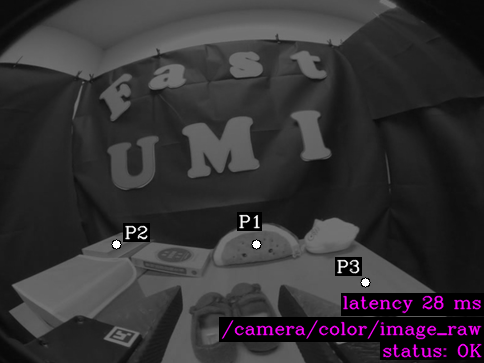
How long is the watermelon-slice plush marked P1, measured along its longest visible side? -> about 10.8 in
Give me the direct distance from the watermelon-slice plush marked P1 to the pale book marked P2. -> about 20.9 in
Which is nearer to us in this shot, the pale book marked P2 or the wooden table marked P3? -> the wooden table
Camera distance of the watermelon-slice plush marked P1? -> about 24.8 in
